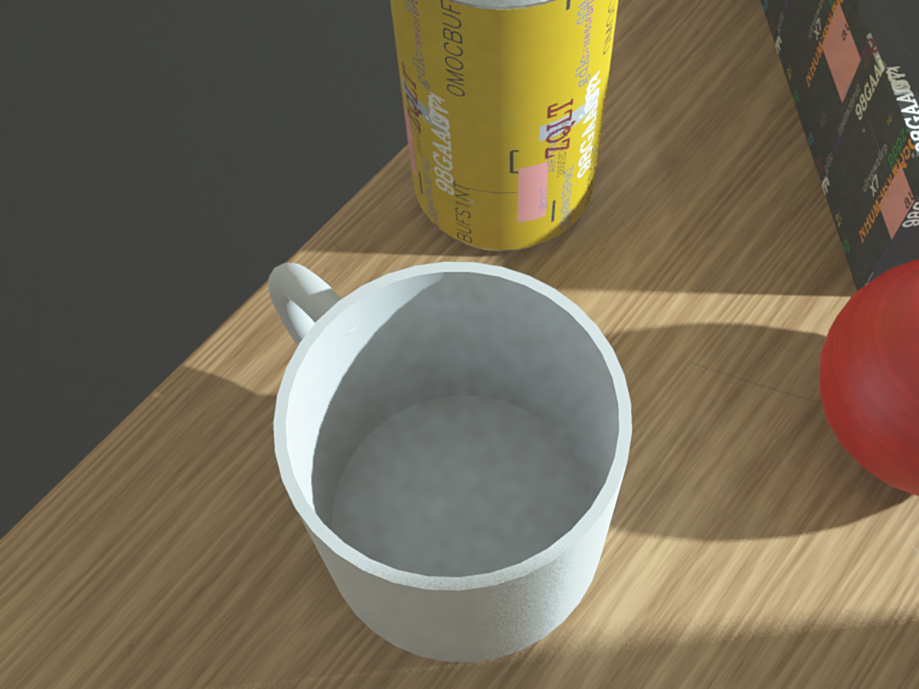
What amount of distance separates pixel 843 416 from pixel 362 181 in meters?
0.984

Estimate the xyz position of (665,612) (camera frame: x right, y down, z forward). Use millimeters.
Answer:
(61, 79, 311)

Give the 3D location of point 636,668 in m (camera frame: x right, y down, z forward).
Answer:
(0.051, 0.094, 0.304)

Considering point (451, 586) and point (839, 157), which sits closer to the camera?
point (451, 586)

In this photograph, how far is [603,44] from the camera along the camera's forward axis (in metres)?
0.301

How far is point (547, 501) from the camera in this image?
1.065 feet

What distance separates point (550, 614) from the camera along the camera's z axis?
0.287 m

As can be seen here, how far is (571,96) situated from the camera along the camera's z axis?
30.6 cm

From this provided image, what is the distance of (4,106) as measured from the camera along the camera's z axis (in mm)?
1310

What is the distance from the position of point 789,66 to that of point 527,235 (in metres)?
0.128

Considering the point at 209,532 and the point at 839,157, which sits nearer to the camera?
the point at 209,532

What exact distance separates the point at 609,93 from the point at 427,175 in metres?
0.097

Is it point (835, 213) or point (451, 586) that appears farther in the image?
point (835, 213)

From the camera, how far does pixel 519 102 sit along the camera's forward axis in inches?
11.79

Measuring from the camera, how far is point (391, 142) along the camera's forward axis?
4.135ft

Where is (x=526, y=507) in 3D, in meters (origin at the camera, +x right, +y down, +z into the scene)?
(0.021, 0.050, 0.324)

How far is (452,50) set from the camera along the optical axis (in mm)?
286

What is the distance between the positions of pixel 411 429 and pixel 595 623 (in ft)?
0.271

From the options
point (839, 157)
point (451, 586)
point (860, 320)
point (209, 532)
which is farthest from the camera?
point (839, 157)

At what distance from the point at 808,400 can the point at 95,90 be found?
1178mm

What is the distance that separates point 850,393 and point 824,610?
6.6cm

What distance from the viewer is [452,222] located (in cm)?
36.2

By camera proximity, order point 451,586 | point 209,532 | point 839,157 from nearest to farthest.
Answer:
point 451,586 → point 209,532 → point 839,157
